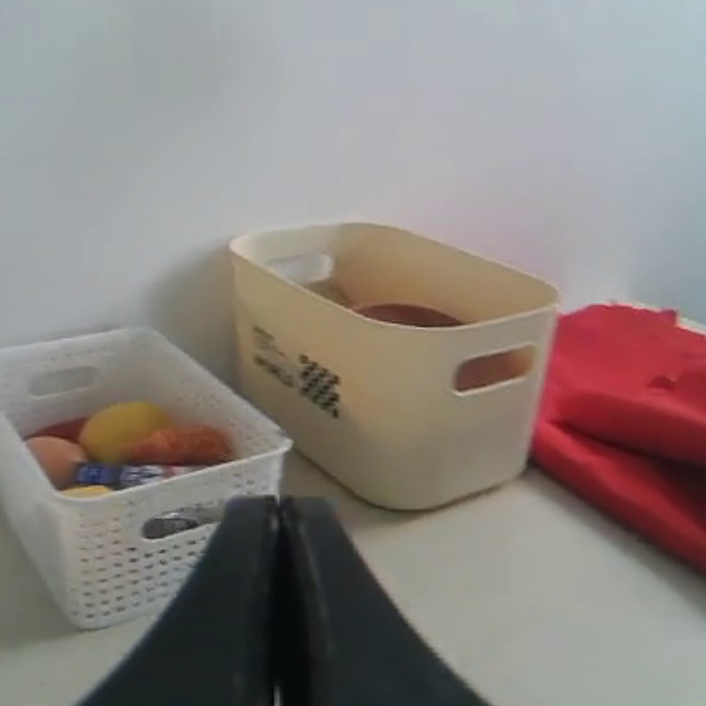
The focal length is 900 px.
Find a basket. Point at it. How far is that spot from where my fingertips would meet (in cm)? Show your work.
Where the fingertips would meet: at (288, 562), depth ≈ 12.0 cm
Basket: at (109, 574), depth ≈ 48.5 cm
Ahead = object depth − fingertip depth = 48.5 − 12.0 = 36.5 cm
Right of the fingertips ≈ -9.1 cm
Down from the fingertips ≈ 10.3 cm
Total distance = √(ahead² + right² + down²) = √(36.5² + (-9.1)² + 10.3²) = 39.0 cm
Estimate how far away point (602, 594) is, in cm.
54.6
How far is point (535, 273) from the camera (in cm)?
95.5
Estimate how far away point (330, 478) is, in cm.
65.2
